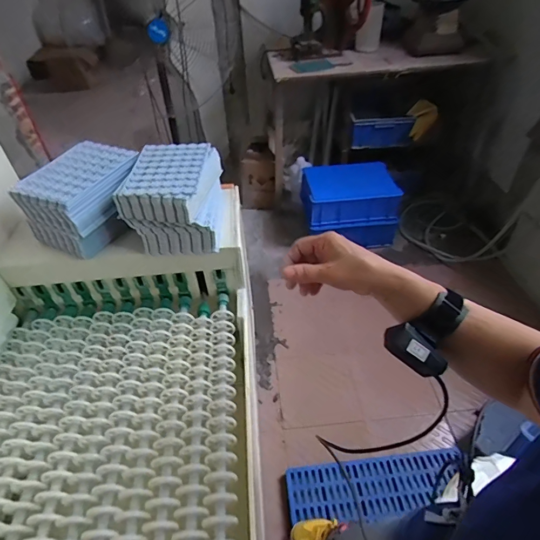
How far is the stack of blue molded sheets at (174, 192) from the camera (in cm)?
66.4
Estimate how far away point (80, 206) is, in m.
0.604
